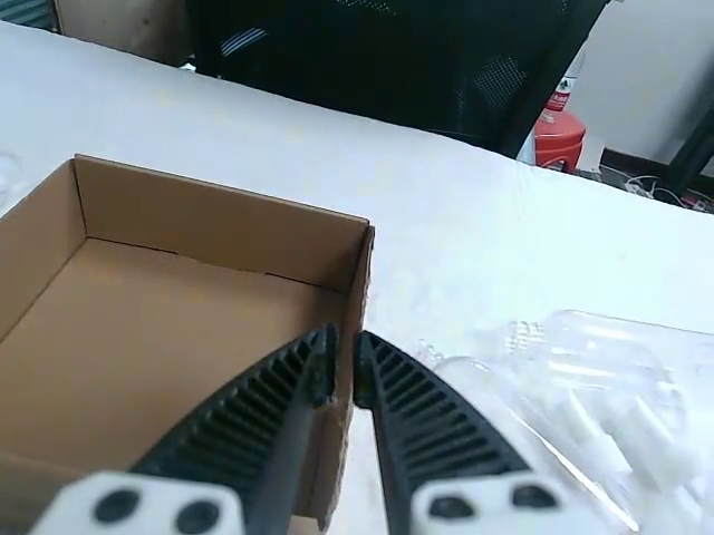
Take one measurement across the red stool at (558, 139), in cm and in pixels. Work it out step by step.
Actual span ≈ 15.4 cm
Edge pixels: (554, 163), (563, 110)
Span in the image = √((563 − 554)² + (163 − 110)²) = 54 px
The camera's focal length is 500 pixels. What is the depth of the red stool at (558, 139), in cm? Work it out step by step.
Depth = focal length × actual span ÷ span in the image = 500 × 15.4 ÷ 54 = 142.6 cm
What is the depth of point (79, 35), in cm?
109.1
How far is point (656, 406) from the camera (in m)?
0.271
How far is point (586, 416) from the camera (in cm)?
23.5
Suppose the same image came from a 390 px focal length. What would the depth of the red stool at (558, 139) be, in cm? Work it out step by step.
Depth = focal length × actual span ÷ span in the image = 390 × 15.4 ÷ 54 = 111.2 cm
